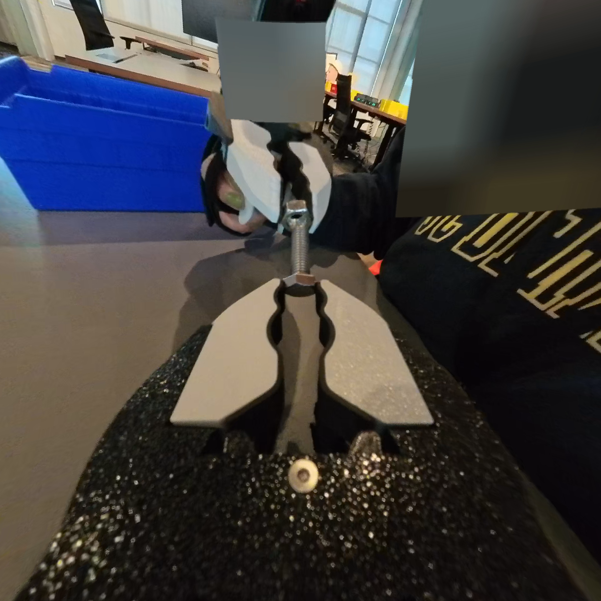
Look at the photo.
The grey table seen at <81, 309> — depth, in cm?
19.3 cm
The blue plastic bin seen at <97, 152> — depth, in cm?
25.1 cm
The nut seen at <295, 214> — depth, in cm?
13.7 cm
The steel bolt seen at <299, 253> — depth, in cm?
12.8 cm
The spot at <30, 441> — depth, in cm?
13.0 cm
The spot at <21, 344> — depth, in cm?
16.5 cm
